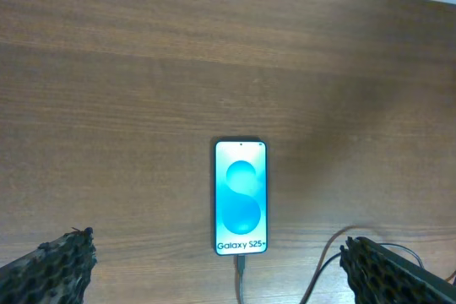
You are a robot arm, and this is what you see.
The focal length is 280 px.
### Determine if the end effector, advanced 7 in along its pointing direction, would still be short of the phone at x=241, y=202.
yes

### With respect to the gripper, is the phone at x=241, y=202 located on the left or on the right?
The phone at x=241, y=202 lies to the gripper's right.

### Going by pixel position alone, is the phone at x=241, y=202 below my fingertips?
No.

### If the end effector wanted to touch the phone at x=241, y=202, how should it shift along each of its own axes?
The gripper should go 1.0 in to the right, 6.3 in down and 9.6 in forward.

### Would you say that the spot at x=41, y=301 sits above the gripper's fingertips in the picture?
No.

